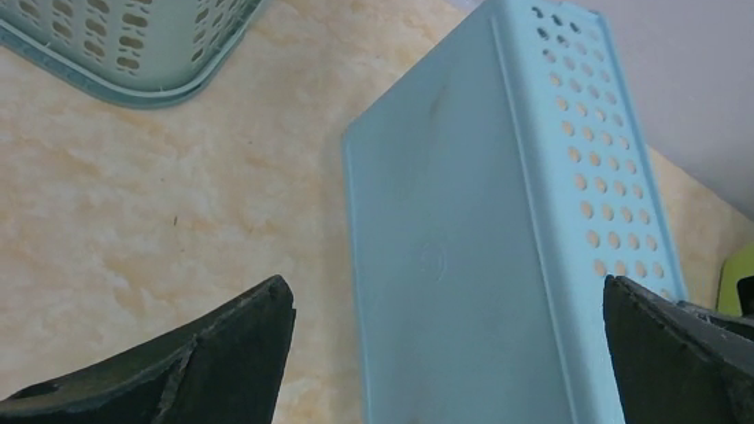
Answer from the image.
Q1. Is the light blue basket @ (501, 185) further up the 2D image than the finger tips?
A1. Yes.

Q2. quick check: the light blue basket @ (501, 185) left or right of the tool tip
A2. Right.

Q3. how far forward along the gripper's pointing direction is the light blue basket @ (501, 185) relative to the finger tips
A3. 12.0 cm.

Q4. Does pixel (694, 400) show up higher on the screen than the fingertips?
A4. No.

